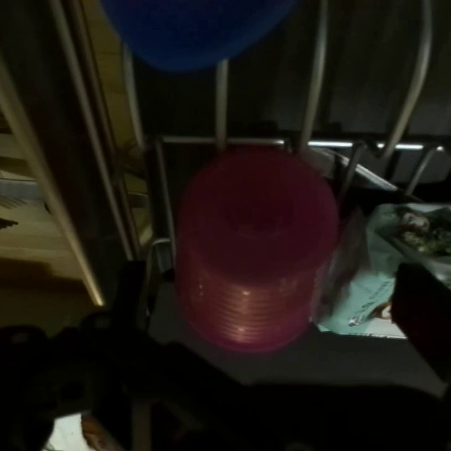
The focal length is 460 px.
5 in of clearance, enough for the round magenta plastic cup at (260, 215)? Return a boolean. true
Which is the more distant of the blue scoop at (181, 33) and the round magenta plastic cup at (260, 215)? the round magenta plastic cup
